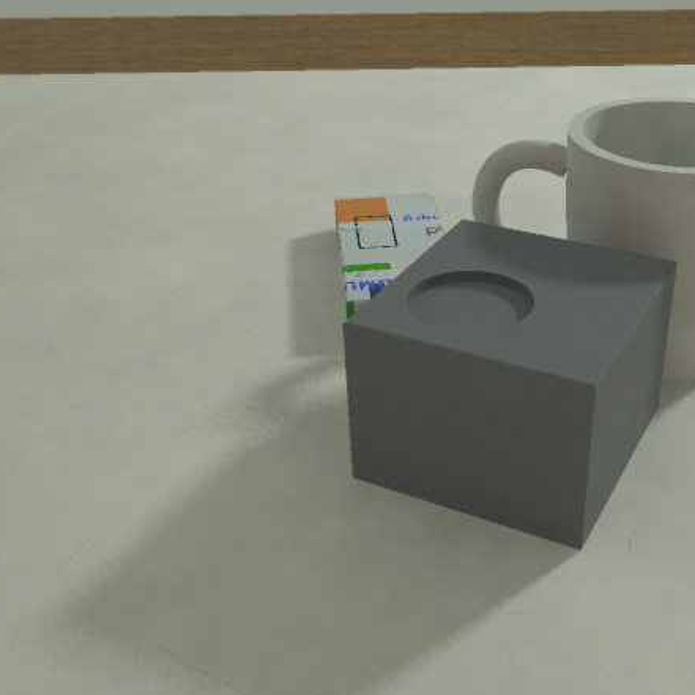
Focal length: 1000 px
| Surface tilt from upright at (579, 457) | 0° |
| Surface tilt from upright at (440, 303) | 90° |
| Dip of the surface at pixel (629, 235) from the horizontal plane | 87° |
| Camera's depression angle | 31° |
